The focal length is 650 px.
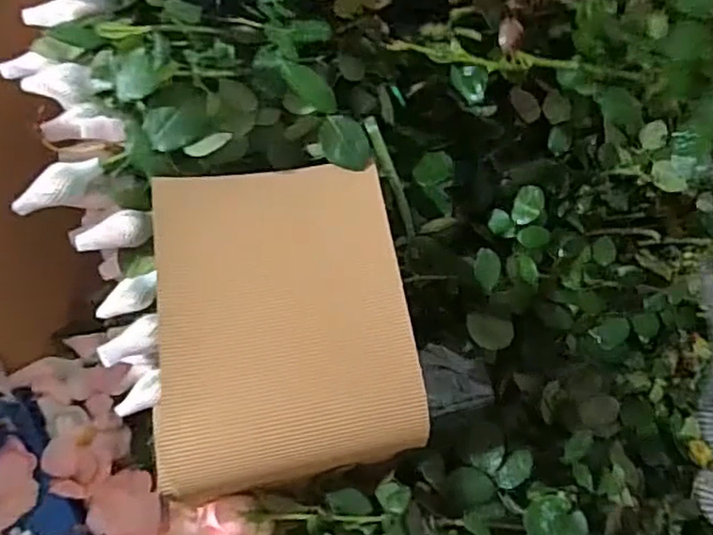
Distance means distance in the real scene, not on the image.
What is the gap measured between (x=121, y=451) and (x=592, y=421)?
0.523 metres

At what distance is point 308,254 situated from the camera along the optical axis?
0.625 meters

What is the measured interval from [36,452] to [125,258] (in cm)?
23.1

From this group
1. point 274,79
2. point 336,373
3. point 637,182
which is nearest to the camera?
point 336,373

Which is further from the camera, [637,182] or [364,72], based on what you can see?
[637,182]

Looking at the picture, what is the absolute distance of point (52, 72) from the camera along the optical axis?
66.7 centimetres

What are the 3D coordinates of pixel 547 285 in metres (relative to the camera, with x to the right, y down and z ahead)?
(0.214, 0.020, 0.709)

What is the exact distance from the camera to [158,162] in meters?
0.644

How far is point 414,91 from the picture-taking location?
2.239ft

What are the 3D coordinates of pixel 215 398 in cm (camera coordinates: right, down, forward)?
(-11.9, 11.2, 58.2)

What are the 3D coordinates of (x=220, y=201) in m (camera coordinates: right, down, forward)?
(-0.126, -0.064, 0.634)

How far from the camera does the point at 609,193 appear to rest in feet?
2.483

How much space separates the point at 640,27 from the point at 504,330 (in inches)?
13.11

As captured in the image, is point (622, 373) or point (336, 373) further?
point (622, 373)

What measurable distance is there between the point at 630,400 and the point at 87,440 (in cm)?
60.6

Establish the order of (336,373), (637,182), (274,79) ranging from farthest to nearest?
1. (637,182)
2. (274,79)
3. (336,373)

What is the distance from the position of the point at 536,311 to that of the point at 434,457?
193 mm

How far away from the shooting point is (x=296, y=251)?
2.055 feet

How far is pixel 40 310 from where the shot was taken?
0.819 meters

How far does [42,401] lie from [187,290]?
286 millimetres

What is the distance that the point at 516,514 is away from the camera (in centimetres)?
60.8

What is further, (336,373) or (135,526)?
(135,526)

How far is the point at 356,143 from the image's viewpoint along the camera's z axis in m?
0.646
